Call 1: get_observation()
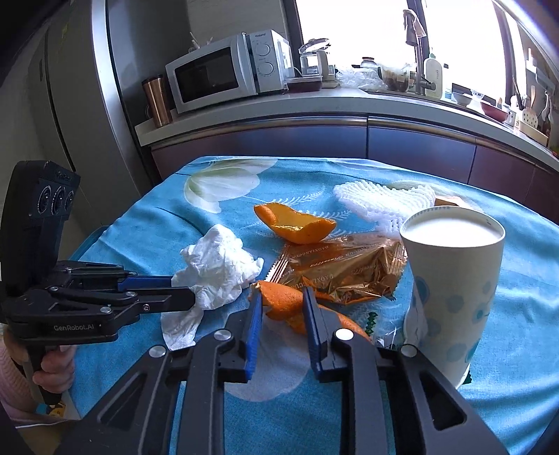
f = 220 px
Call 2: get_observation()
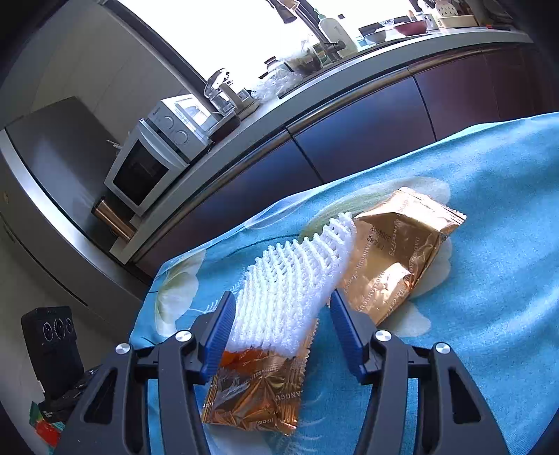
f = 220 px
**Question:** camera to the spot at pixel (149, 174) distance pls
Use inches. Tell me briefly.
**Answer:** The camera is 25.5 inches from the spot at pixel (149, 174).

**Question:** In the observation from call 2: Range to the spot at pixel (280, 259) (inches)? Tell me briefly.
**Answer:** Around 6.3 inches.

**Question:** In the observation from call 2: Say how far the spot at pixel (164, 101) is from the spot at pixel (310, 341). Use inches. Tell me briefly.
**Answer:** I get 29.2 inches.

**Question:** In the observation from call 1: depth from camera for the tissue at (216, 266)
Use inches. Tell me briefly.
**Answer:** I'd estimate 5.9 inches.

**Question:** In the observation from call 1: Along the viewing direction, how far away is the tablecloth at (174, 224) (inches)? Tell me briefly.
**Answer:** It's 9.7 inches away.

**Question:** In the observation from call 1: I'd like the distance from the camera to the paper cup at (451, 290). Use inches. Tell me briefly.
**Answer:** 2.3 inches, roughly.

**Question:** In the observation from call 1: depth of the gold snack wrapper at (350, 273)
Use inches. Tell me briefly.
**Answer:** 5.4 inches or so.

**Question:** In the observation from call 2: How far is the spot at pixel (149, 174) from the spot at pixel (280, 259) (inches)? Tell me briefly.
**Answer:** It comes to 28.7 inches.

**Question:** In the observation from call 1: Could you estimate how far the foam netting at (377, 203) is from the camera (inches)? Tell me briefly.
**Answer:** About 6.3 inches from the camera.

